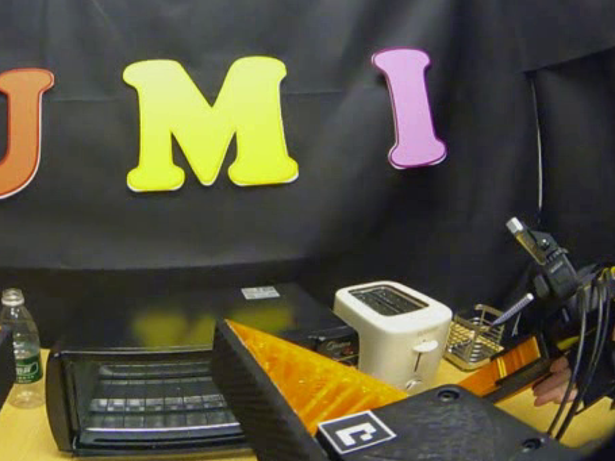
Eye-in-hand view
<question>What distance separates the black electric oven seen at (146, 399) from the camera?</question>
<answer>Close to 20 inches.</answer>
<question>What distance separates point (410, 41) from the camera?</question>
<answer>Close to 35 inches.</answer>
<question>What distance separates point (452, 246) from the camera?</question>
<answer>Close to 38 inches.</answer>
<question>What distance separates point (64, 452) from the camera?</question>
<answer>Close to 16 inches.</answer>
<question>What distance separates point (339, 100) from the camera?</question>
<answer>Close to 33 inches.</answer>
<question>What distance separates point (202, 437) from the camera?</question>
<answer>Close to 17 inches.</answer>
